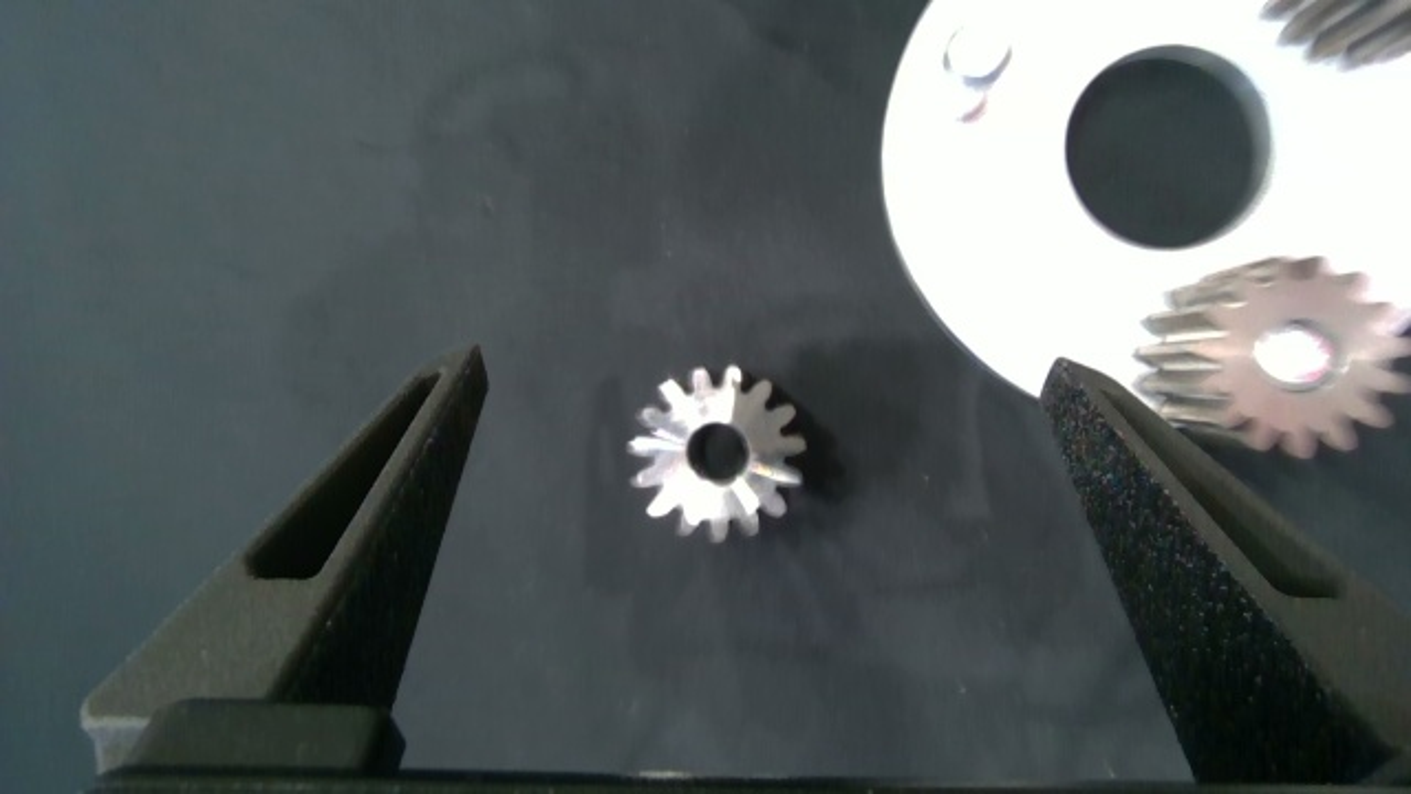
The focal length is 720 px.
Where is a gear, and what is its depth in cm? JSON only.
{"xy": [717, 444], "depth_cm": 17.6}
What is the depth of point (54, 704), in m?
0.222
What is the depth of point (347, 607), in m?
0.075
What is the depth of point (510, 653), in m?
0.206
